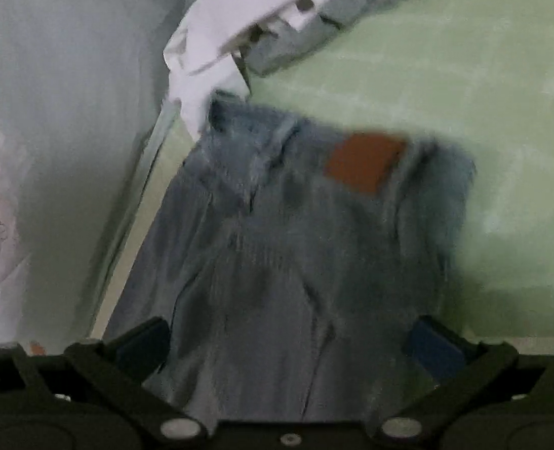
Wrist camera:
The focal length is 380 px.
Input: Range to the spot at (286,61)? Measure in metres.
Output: 0.364 m
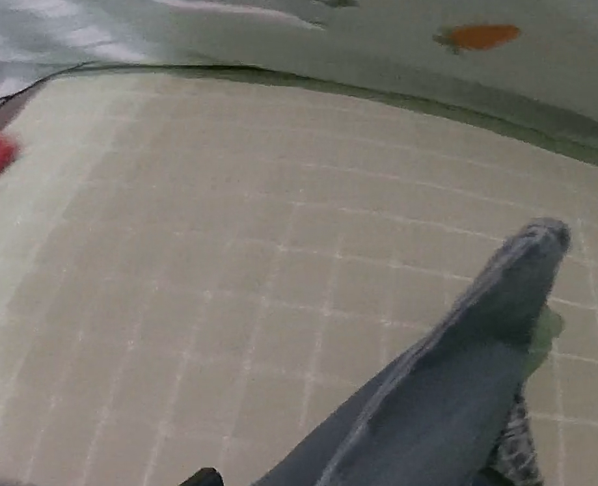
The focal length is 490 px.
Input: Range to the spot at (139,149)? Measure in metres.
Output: 0.418 m
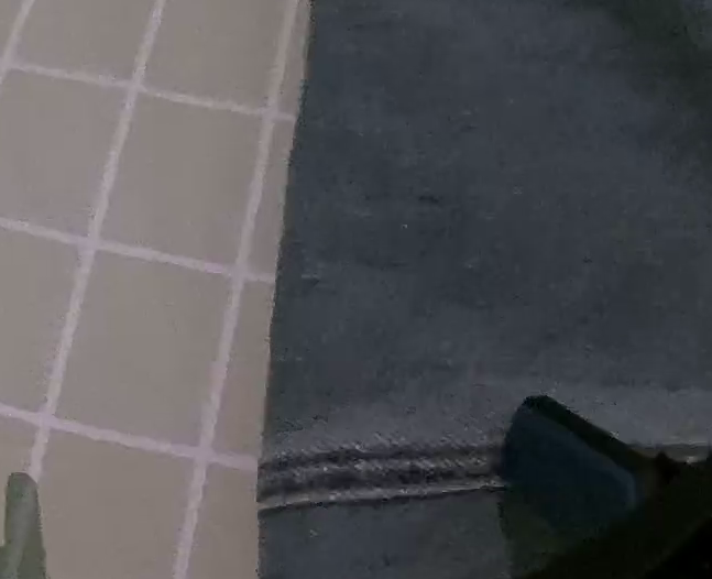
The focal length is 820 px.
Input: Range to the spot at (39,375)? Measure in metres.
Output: 0.189 m
